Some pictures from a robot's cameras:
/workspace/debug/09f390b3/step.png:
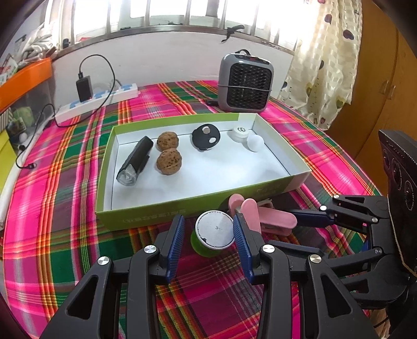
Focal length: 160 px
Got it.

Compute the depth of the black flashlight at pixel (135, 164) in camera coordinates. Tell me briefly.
In camera coordinates, the black flashlight at pixel (135, 164) has a depth of 167 millimetres.
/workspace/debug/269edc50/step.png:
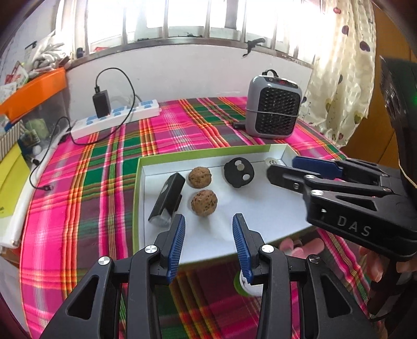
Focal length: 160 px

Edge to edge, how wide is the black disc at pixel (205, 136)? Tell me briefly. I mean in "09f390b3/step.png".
The black disc at pixel (205, 136) is roughly 42 millimetres across.
